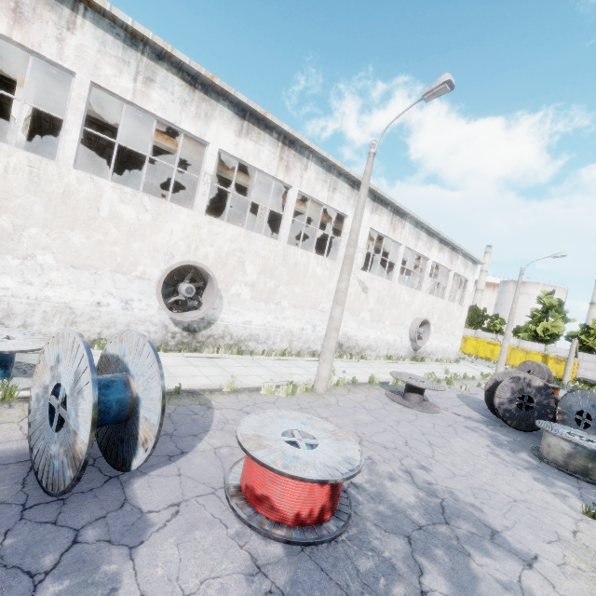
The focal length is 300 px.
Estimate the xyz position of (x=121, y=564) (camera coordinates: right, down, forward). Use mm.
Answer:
(-1855, 2805, 3133)

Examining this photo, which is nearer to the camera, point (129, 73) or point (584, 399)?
point (129, 73)

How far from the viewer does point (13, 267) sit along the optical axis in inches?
327

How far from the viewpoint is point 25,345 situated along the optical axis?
6.34 meters

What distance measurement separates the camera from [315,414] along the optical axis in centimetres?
831

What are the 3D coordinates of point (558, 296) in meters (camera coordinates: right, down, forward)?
(57.32, -0.31, 65.62)

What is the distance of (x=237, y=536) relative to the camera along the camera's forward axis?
12.4 feet

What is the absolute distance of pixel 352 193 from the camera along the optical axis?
16375 millimetres

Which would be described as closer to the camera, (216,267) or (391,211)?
(216,267)

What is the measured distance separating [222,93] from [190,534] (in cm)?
1300

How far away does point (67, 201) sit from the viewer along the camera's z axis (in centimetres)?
884

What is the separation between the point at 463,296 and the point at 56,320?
30796 millimetres

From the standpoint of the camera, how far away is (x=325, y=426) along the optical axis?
5.56 m

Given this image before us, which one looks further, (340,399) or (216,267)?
(216,267)

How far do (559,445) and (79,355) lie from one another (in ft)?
38.3

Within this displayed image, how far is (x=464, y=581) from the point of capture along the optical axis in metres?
3.86

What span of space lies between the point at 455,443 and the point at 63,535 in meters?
8.88

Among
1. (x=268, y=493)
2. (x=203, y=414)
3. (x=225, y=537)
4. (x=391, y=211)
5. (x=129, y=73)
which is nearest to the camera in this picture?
(x=225, y=537)

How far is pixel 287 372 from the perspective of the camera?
11.9 metres

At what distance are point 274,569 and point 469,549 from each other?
10.1 feet

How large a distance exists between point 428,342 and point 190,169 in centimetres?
2259

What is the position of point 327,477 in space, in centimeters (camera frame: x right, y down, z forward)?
(39, 237, 395)

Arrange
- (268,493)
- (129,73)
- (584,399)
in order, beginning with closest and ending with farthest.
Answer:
(268,493), (129,73), (584,399)
